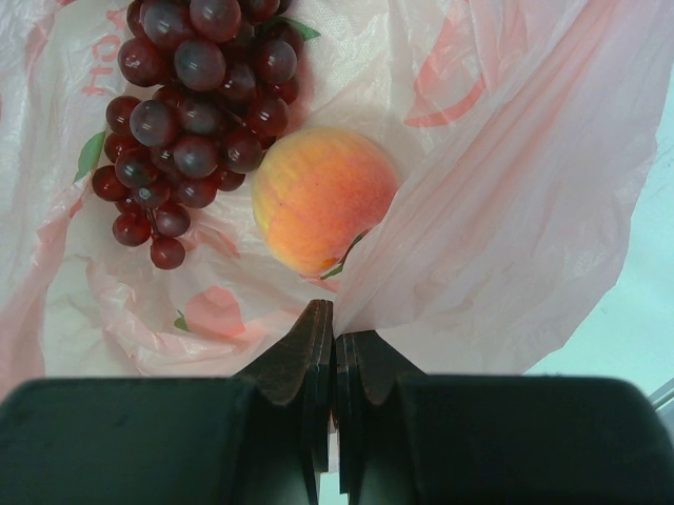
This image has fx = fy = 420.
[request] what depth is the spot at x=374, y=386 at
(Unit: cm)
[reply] It's roughly 7 cm from the lens.
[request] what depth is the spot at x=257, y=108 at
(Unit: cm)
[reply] It's roughly 19 cm from the lens.
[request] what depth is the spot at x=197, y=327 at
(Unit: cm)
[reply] It's roughly 25 cm from the lens.
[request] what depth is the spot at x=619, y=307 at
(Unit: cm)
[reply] It's roughly 28 cm from the lens.
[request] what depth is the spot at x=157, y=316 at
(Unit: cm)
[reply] It's roughly 25 cm from the lens.
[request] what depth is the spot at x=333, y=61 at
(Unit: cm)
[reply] It's roughly 22 cm from the lens.
